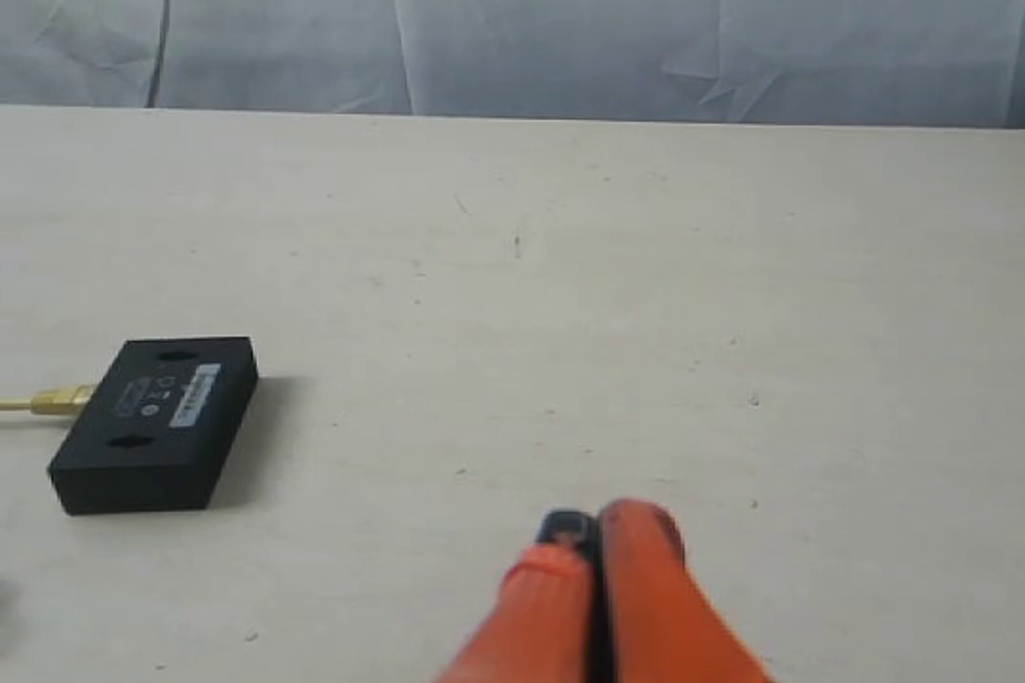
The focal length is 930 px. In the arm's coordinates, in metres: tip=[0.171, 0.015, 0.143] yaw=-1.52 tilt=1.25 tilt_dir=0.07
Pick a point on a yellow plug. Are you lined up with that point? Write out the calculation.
Yellow plug: pixel (56, 402)
Spot straight below the gripper: below the picture
Offset right in the picture ≈ -0.230 m
Offset up in the picture ≈ 0.211 m
Picture right, in the arm's axes = (cos(yaw), sin(yaw)) = (cos(-1.52), sin(-1.52)) = (0.051, -0.999)
Picture up, in the arm's axes = (-sin(yaw), cos(yaw)) = (0.999, 0.051)
Move = offset right × picture right + offset up × picture up = -0.230 × (0.051, -0.999) + 0.211 × (0.999, 0.051) = (0.199, 0.241) m
Target = tip + move = (0.171, 0.015) + (0.199, 0.241) = (0.370, 0.256) m
Length of the move = √(0.199² + 0.241²) = 0.313 m
Lined up (within 0.02 m)? 0.313 ≥ 0.02, so no
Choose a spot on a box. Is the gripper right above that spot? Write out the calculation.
Box: pixel (156, 421)
Spot straight below the gripper: below the picture
Offset right in the picture ≈ -0.176 m
Offset up in the picture ≈ 0.188 m
Picture right, in the arm's axes = (cos(yaw), sin(yaw)) = (cos(-1.52), sin(-1.52)) = (0.051, -0.999)
Picture up, in the arm's axes = (-sin(yaw), cos(yaw)) = (0.999, 0.051)
Move = offset right × picture right + offset up × picture up = -0.176 × (0.051, -0.999) + 0.188 × (0.999, 0.051) = (0.179, 0.185) m
Target = tip + move = (0.171, 0.015) + (0.179, 0.185) = (0.350, 0.200) m
Length of the move = √(0.179² + 0.185²) = 0.257 m
Lined up (within 0.02 m)? 0.257 ≥ 0.02, so no
